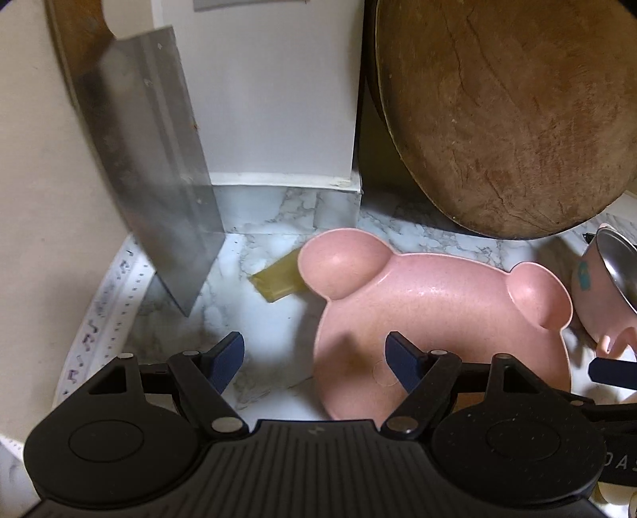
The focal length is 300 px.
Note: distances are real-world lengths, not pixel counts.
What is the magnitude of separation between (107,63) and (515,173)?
31.5 cm

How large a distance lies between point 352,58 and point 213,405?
0.212 metres

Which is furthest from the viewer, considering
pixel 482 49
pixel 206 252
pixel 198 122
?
pixel 206 252

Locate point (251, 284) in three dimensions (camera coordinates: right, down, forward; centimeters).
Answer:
(-5.4, 1.7, 24.8)

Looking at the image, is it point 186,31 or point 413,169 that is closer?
point 186,31

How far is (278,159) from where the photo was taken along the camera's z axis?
0.237 m

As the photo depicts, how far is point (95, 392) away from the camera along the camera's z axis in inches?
2.63

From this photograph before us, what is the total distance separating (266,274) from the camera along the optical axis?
0.777ft

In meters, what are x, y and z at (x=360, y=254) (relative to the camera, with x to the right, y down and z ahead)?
(0.035, -0.009, 0.234)

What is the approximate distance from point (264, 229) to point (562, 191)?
32.3cm

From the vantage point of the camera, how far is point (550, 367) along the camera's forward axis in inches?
6.73

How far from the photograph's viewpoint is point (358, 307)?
21.6 centimetres

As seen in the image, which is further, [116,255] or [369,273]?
[369,273]

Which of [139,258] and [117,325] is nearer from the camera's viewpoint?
[117,325]

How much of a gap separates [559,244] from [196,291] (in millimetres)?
426

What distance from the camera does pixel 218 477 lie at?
0.043 metres

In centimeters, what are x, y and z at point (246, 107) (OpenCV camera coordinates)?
(-5.2, -12.0, 20.1)

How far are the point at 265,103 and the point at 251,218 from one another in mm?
112

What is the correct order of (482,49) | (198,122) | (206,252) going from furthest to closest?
(206,252) > (198,122) > (482,49)

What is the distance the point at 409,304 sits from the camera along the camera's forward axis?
0.225 m

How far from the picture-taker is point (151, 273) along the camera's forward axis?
18.1 centimetres

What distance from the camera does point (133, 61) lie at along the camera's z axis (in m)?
0.114

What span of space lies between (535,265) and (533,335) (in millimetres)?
68
